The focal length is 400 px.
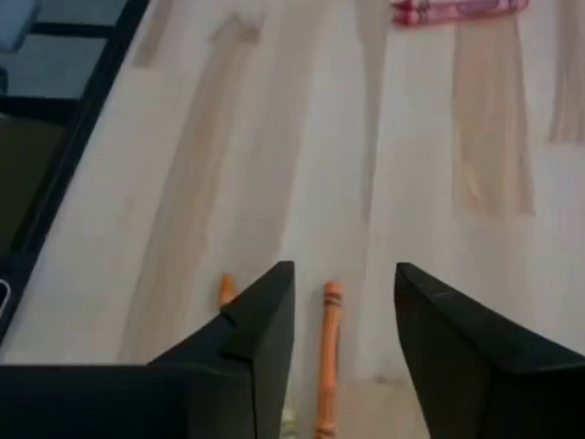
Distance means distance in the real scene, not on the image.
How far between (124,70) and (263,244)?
0.570 ft

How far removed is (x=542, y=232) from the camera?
19.8cm

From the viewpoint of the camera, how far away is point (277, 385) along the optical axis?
0.074 m

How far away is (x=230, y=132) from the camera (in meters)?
0.254

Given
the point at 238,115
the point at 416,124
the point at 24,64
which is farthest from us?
the point at 24,64

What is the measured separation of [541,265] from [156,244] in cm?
20.5

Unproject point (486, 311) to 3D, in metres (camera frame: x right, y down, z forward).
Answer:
(0.038, 0.018, 0.075)

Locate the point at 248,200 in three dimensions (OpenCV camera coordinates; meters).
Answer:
(-0.025, -0.011, 0.232)

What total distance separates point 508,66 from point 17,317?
32.4cm

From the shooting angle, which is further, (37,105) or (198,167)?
(37,105)

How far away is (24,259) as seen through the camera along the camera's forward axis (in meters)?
0.235

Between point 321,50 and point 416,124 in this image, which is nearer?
point 416,124

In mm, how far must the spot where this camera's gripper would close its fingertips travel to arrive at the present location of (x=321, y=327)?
95

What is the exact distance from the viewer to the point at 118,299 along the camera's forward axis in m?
0.219

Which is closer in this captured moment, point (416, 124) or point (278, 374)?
point (278, 374)

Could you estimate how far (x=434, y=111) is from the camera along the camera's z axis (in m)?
0.237

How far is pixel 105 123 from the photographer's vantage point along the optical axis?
272mm

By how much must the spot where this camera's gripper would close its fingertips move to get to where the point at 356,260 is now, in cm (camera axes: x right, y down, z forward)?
(1.7, 0.3, 9.9)

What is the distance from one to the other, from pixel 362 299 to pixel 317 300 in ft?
0.075

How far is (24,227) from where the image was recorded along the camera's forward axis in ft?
0.801

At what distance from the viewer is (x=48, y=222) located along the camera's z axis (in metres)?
0.245

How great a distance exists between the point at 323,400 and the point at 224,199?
0.121m

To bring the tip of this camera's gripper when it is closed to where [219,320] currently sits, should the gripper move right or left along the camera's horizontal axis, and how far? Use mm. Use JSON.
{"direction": "left", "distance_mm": 30}

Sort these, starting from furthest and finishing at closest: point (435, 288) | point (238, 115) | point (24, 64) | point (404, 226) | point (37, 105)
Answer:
point (24, 64)
point (37, 105)
point (238, 115)
point (404, 226)
point (435, 288)

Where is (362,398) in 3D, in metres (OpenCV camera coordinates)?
(0.032, 0.082, 0.181)

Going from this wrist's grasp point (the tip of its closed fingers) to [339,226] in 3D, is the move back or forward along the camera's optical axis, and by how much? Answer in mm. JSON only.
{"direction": "forward", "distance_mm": 108}

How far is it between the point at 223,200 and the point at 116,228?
65 millimetres
